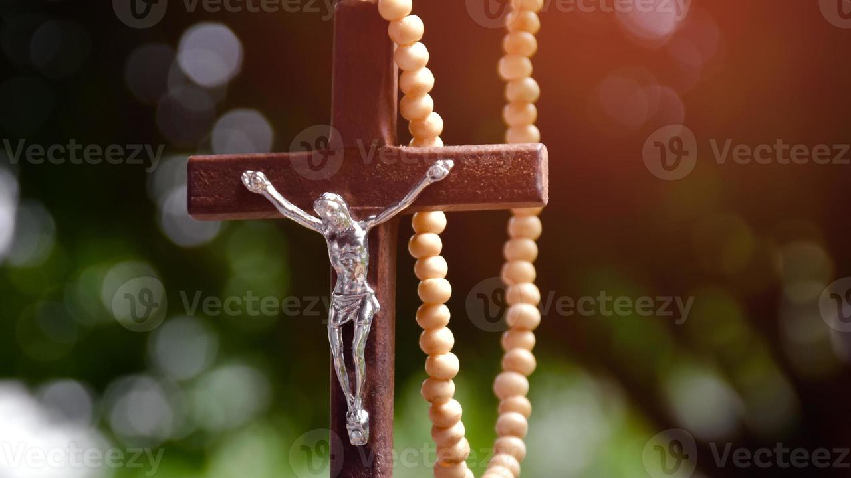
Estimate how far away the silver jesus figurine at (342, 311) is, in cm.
96.4
